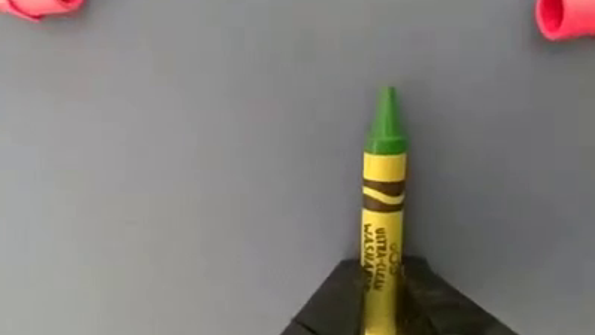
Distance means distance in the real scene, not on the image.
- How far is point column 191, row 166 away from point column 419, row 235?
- roughly 5 centimeters
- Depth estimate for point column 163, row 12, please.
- 10 centimeters or so.
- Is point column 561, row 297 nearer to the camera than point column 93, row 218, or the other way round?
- Looks like point column 561, row 297.
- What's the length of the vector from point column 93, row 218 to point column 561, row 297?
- About 10 centimeters apart.
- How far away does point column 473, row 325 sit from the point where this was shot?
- Roughly 7 centimeters from the viewpoint.
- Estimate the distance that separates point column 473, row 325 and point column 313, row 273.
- Estimated: 4 centimeters.
